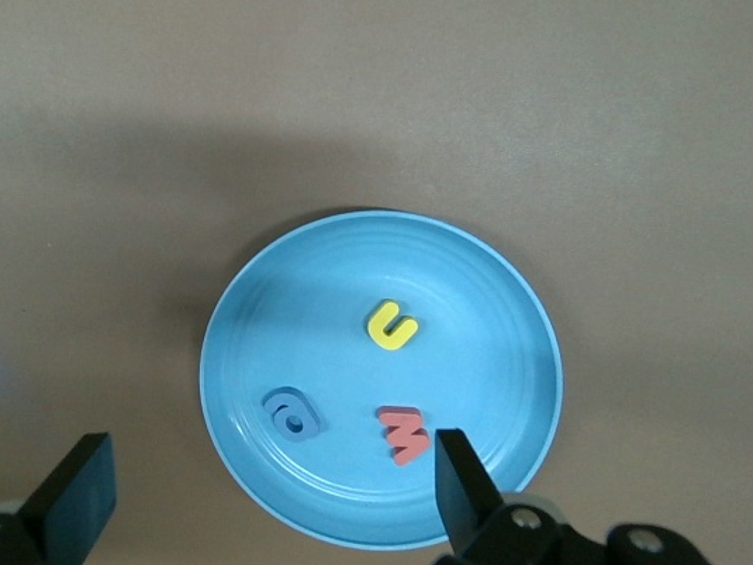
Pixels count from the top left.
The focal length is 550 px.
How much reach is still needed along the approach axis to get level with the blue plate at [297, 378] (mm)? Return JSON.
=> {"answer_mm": 154}
